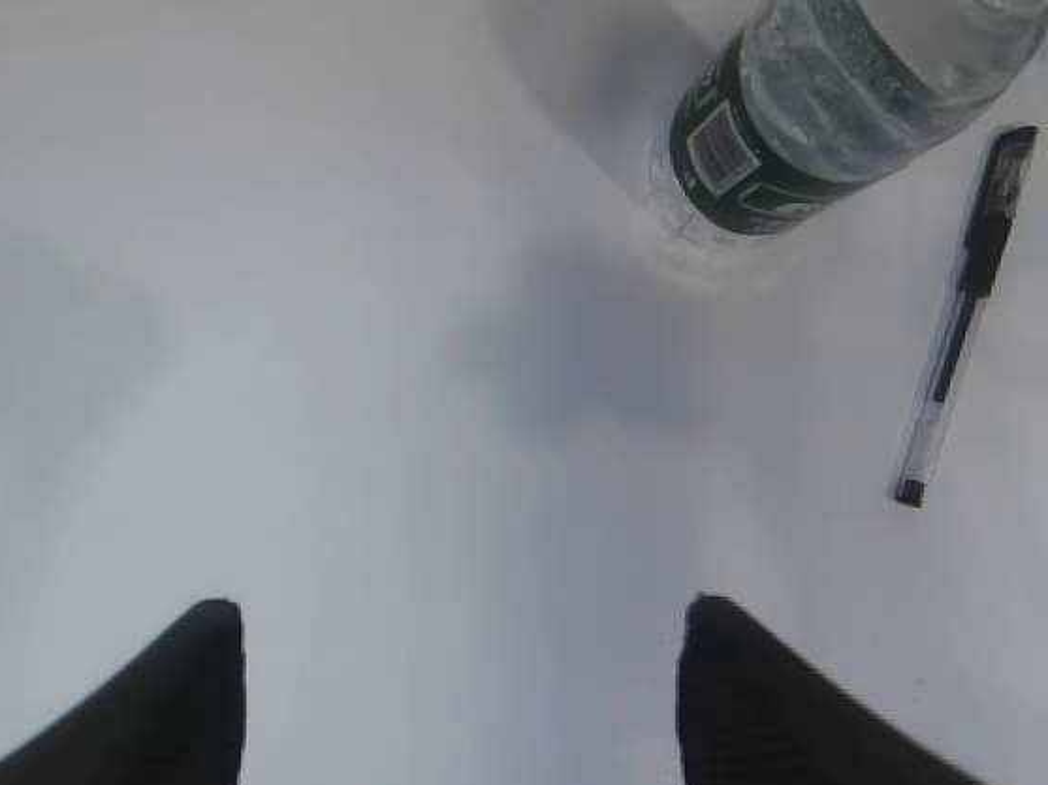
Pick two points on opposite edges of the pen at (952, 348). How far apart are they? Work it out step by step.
Physical span ~ 14.8 cm
Endpoints: (906, 505), (1019, 128)
Apparent span = sqrt((1019 - 906)**2 + (505 - 128)**2) = 394 px
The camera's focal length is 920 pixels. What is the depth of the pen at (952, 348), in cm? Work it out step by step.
Depth = focal length * physical span / apparent span = 920 * 14.8 / 394 = 34.6 cm
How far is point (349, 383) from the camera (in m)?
0.312
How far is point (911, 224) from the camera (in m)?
0.344
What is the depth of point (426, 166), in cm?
32.1
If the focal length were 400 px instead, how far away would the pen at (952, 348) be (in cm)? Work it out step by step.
Depth = focal length * physical span / apparent span = 400 * 14.8 / 394 = 15.0 cm
